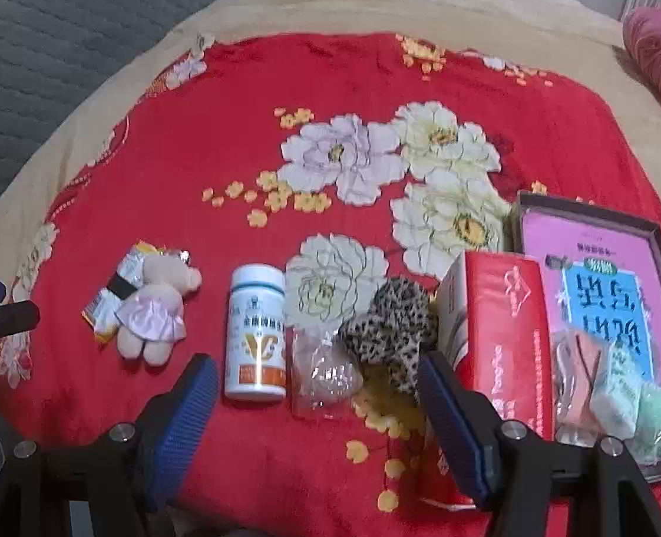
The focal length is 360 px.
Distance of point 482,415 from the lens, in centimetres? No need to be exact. Around 9cm
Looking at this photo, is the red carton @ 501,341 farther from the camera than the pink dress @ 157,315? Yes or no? No
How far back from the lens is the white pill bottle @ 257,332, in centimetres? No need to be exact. Around 27cm
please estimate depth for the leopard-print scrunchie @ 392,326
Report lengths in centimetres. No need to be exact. Around 26cm
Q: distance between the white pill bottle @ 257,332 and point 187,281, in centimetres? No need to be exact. Around 9cm
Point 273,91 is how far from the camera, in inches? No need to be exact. Around 21in
